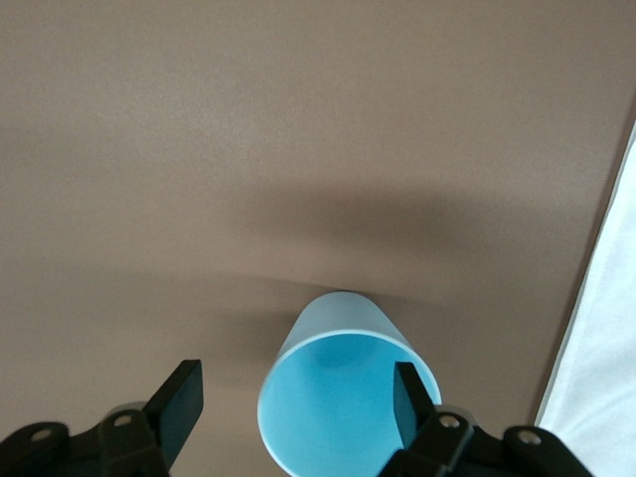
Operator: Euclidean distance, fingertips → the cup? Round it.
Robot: Roughly 4 cm.
